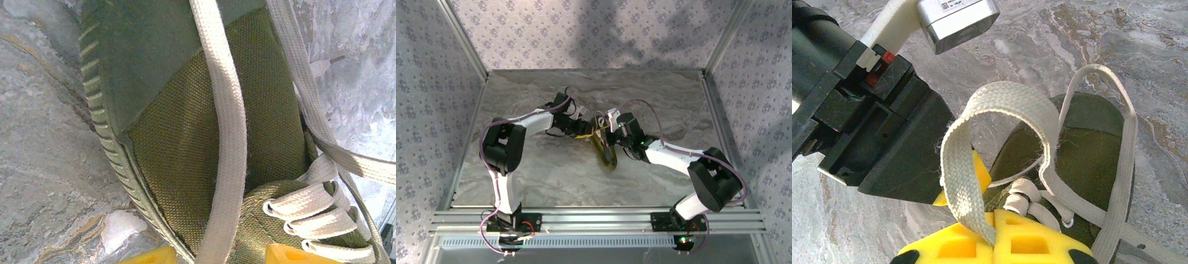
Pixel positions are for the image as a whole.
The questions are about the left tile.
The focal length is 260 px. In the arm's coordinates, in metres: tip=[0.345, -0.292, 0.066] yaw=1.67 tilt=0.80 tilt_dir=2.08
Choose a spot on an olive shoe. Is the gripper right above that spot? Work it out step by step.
Olive shoe: pixel (165, 153)
Spot straight below the gripper: (218, 259)
Offset right in the image ≈ -0.010 m
Offset up in the image ≈ 0.037 m
Image right, in the arm's axes = (cos(yaw), sin(yaw)) = (cos(1.67), sin(1.67)) = (-0.099, 0.995)
Image up, in the arm's axes = (-sin(yaw), cos(yaw)) = (-0.995, -0.099)
Move = offset right · image right + offset up · image up = -0.010 · (-0.099, 0.995) + 0.037 · (-0.995, -0.099) = (-0.036, -0.014) m
Goal = tip + move = (0.345, -0.292) + (-0.036, -0.014) = (0.309, -0.306) m
Distance to move = √((-0.036)² + (-0.014)²) = 0.039 m
Lined up (within 0.02 m)? 0.039 ≥ 0.02, so no
